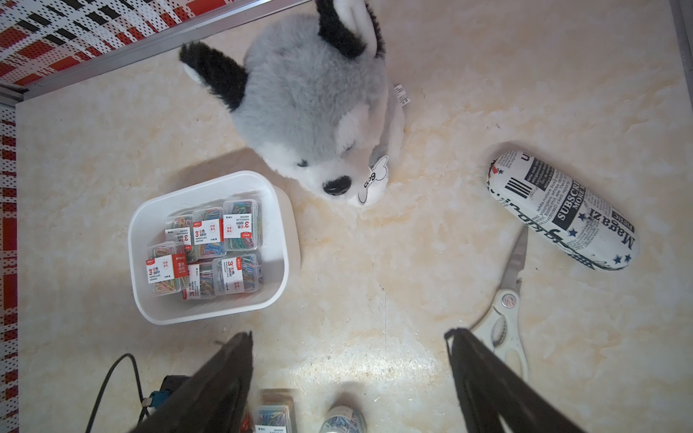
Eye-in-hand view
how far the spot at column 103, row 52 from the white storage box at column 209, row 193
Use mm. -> 436 mm
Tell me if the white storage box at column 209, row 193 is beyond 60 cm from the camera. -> No
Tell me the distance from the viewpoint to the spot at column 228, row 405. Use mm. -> 81 mm
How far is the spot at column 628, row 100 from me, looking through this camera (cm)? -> 27.9 cm
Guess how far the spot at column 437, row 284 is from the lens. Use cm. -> 31.7 cm
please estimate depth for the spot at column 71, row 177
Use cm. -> 47.8 cm
